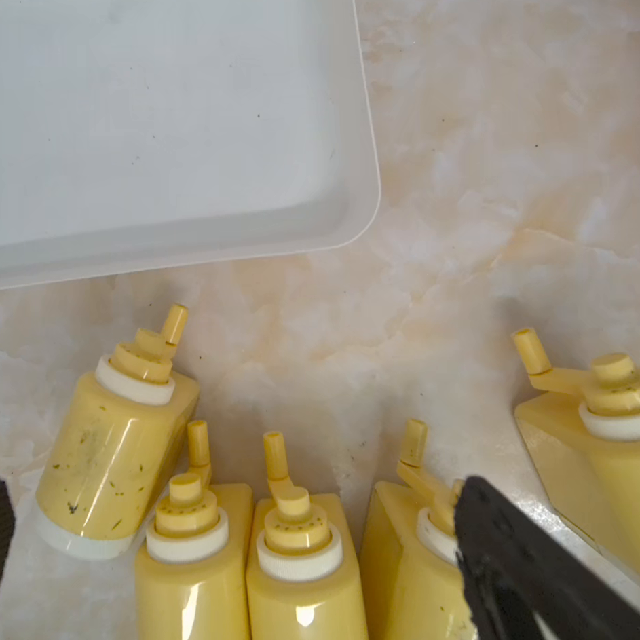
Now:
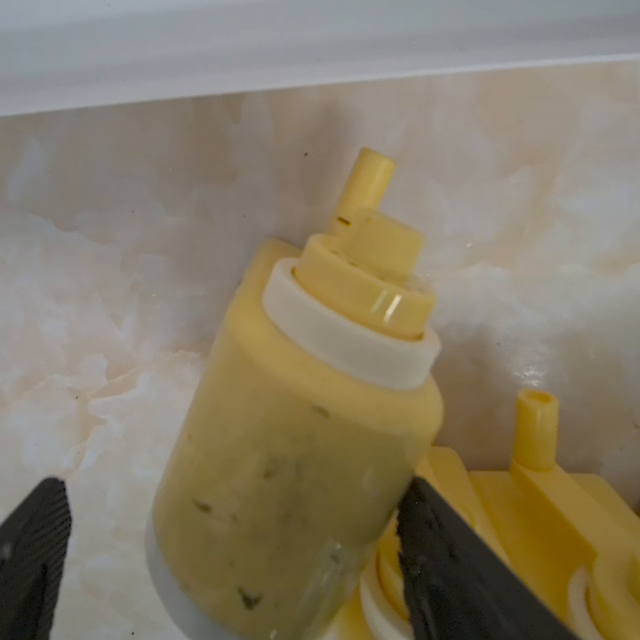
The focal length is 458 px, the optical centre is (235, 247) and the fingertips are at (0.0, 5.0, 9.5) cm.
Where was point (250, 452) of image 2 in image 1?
[74, 431]
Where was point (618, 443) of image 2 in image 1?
[345, 472]
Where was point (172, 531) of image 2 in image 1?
[39, 486]
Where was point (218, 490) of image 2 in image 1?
[62, 455]
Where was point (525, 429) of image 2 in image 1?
[268, 455]
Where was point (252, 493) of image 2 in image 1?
[75, 452]
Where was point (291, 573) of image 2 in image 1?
[90, 490]
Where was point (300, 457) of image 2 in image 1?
[95, 430]
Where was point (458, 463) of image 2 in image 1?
[248, 490]
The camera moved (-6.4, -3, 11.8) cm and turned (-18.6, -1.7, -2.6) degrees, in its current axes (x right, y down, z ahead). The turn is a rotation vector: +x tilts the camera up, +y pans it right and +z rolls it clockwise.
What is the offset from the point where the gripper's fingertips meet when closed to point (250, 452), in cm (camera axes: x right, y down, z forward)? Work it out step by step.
Match in image 1: (74, 431)
Lens distortion: small
Corrected for the turn = (74, 431) rotated by (18.6, 1.7, 2.6) degrees = (95, 266)
Shift in y = 266 − 452 = -186 px
Pixels from centre = 266 − 247 = 19 px
Depth = (focal length × move down − pixels from centre × move ahead) ÷ shift = (458 × (-3) − 19 × 11.8) ÷ (-186) = (-1374 − 224.2) ÷ (-186) = -1598.2 ÷ (-186) = 8.6 cm
Right of the camera ≈ 0.3 cm
Down from the camera ≈ 3.6 cm
From the fingertips = (right, down, depth) − fingertips = (0.3, 3.6, 8.6) − (0.0, 5.0, 9.5) = (0.3, -1.4, -0.9) cm
If I closed now, would that point be between the fingertips? maybe
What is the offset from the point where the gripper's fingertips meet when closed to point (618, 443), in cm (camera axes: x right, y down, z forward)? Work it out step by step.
Match in image 1: (345, 472)
Lens distortion: small
Corrected for the turn = (345, 472) rotated by (18.6, 1.7, 2.6) degrees = (342, 313)
Shift in x = 342 − 618 = -276 px
Pixels from centre = 342 − 235 = 107 px
Depth = (focal length × move right − pixels from centre × move ahead) ÷ shift = (458 × (-6.4) − 107 × 11.8) ÷ (-276) = (-2931.2 − 1262.6) ÷ (-276) = -4193.8 ÷ (-276) = 15.2 cm
Right of the camera ≈ 12.8 cm
Down from the camera ≈ 6.1 cm
From the fingertips = (right, down, depth) − fingertips = (12.8, 6.1, 15.2) − (0.0, 5.0, 9.5) = (12.8, 1.1, 5.7) cm
If I closed now, would that point be between the fingertips? no
